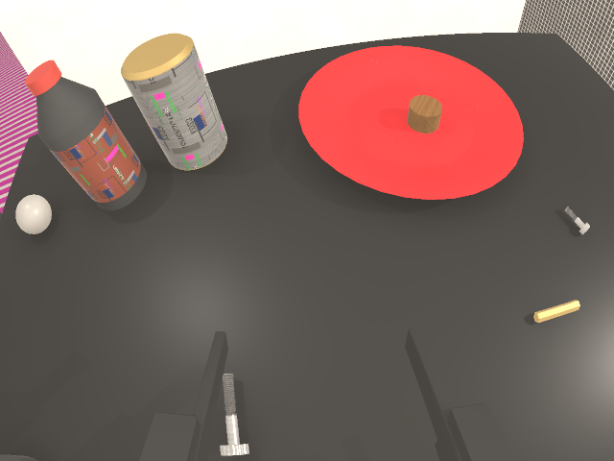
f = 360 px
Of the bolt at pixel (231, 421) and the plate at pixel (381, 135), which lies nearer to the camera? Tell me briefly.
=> The closer one is the bolt.
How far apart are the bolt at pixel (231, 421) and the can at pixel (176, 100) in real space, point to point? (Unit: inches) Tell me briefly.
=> Roughly 9.6 in.
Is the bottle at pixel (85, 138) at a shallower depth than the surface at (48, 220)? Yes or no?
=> yes
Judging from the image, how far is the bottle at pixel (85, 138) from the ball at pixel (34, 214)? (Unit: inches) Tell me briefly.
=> It comes to 4.8 in.
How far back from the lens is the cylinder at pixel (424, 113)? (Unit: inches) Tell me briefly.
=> I'd say 12.6 in.
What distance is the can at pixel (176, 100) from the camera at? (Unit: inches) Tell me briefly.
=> Somewhere near 10.6 in.
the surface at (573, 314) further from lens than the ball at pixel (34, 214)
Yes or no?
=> no
